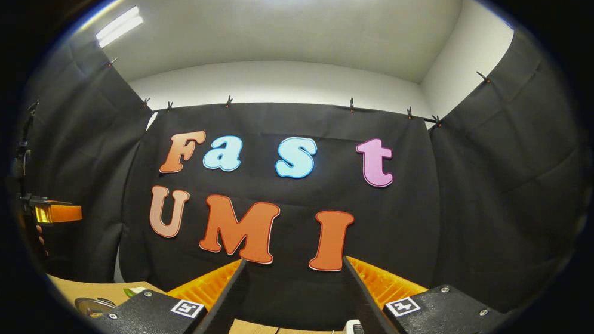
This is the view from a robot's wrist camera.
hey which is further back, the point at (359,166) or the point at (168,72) The point at (168,72).
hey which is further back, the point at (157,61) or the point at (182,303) The point at (157,61).
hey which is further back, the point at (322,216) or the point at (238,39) The point at (238,39).
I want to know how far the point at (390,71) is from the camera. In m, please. 2.34 meters.
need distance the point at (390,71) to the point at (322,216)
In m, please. 2.79 meters.
